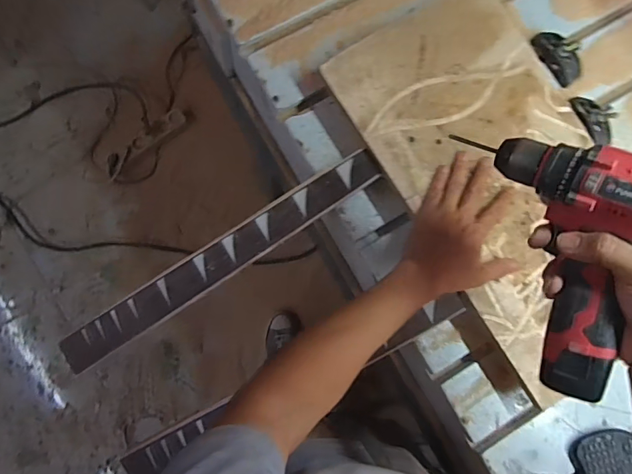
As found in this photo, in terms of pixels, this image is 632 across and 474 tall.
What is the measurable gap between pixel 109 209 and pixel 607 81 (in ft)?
4.17

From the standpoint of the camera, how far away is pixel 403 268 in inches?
19.67

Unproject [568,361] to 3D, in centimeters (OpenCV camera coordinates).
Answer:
(20.5, 10.1, 36.7)

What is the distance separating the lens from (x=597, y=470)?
1.925ft

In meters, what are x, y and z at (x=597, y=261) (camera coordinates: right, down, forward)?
(0.215, 0.019, 0.345)

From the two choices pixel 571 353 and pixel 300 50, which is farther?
pixel 300 50

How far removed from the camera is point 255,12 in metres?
0.62

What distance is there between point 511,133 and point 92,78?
1.25 m

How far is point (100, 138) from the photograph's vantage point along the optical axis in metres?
1.38

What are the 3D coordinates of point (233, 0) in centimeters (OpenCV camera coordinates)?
(-11.2, -32.1, 61.2)

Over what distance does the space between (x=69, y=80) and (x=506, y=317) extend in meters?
1.37

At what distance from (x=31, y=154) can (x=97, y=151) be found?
181 millimetres

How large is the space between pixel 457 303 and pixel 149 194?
1.07m

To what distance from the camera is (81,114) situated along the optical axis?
136.8cm

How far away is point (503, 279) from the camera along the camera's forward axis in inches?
22.43

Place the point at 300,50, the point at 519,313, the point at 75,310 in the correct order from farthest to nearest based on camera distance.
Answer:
the point at 75,310 → the point at 300,50 → the point at 519,313

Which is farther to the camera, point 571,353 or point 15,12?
point 15,12

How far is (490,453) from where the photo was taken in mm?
593

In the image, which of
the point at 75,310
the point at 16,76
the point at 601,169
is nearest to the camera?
the point at 601,169

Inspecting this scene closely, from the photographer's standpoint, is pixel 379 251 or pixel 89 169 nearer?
pixel 379 251

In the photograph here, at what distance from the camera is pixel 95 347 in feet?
2.05

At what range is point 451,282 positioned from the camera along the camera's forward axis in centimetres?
51.8

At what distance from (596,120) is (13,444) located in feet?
5.09
